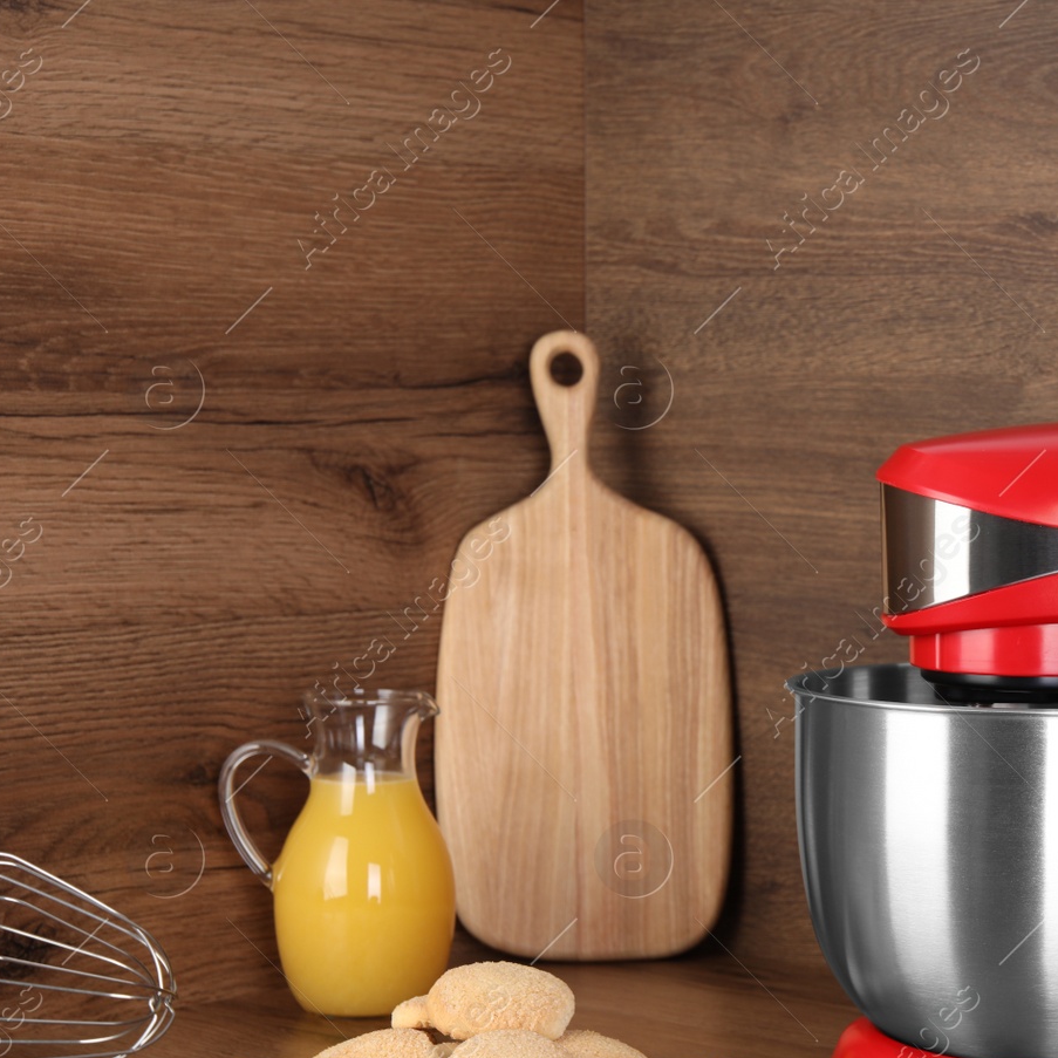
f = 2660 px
1. width of the glass jug, in metres? Number only.
0.11
2. Estimate the distance from the camera to the stainless steel mixing bowl. Answer in metres. Number only.
1.13
3. The glass jug — real length, in metres? Number only.
0.17
4. What is the distance between the stainless steel mixing bowl at (1036,859) and the glass jug at (357,859), measured point to point, in metres? Number only.
0.44
